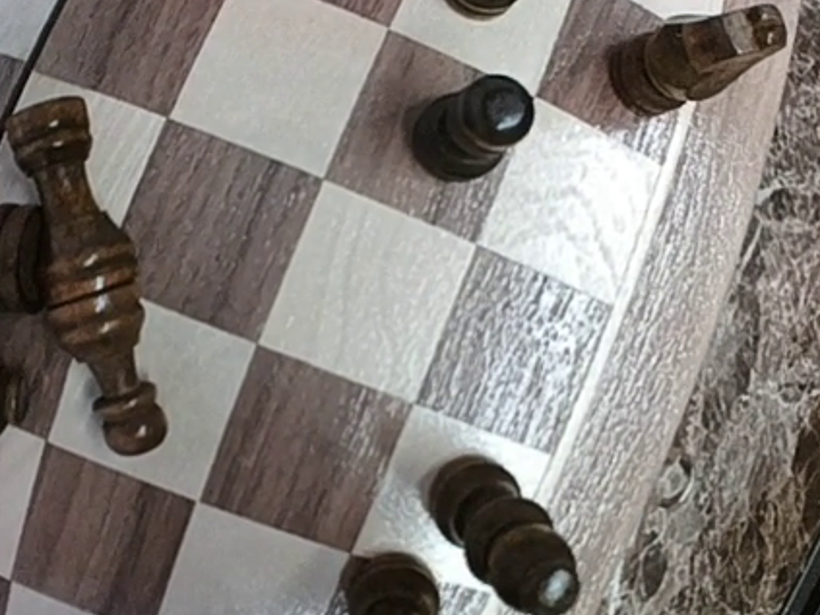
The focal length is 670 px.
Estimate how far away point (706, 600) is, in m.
0.163
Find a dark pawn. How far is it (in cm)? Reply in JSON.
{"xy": [516, 553], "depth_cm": 8.5}
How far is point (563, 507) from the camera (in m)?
0.126
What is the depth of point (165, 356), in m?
0.111
